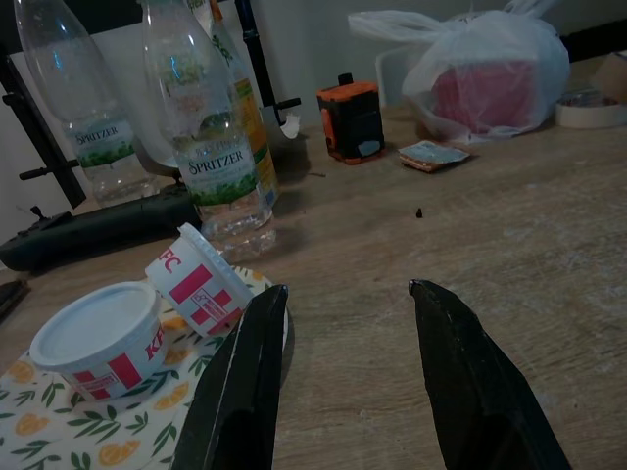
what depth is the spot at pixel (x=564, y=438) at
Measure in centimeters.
13.5 centimeters
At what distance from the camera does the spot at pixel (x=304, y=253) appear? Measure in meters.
0.290 meters
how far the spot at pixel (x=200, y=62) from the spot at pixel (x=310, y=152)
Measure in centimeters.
25.9 centimeters
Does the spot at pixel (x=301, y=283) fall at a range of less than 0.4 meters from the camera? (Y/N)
Y
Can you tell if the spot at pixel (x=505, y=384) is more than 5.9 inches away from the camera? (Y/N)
N
